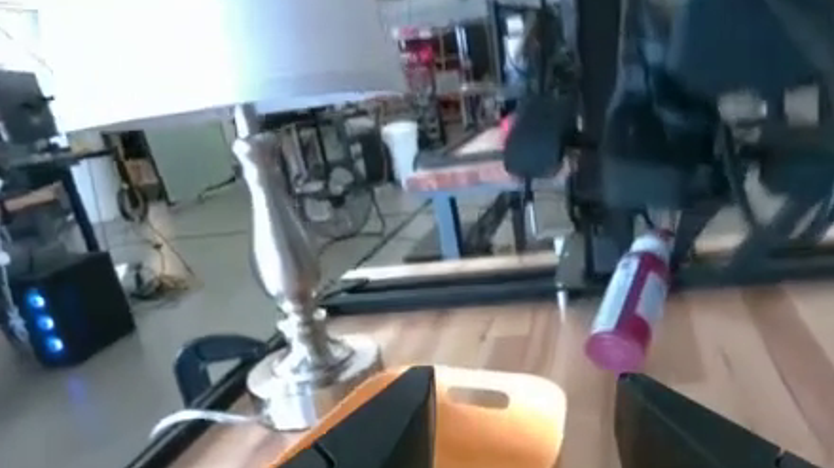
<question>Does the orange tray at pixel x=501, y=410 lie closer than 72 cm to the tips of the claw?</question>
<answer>Yes.</answer>
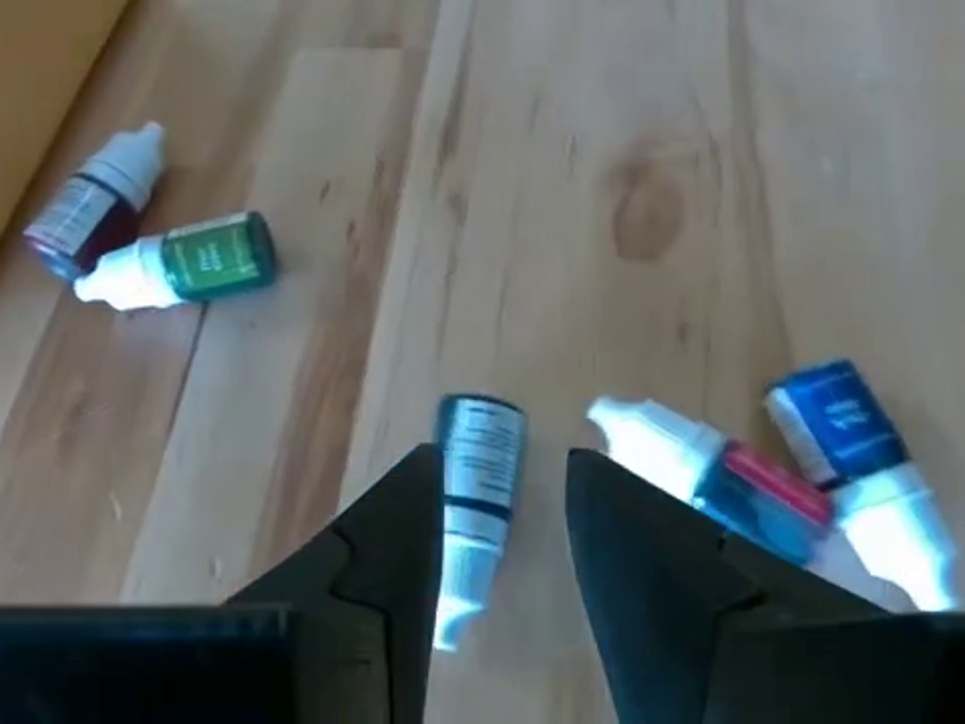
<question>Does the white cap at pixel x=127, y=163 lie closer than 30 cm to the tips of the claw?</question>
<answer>Yes.</answer>
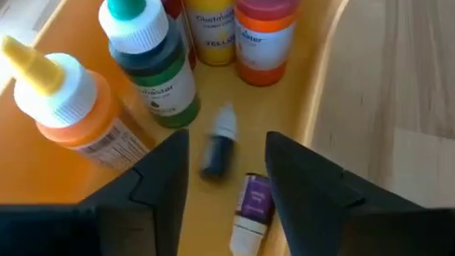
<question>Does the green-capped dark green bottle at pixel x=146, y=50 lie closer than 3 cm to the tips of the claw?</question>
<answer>No.</answer>
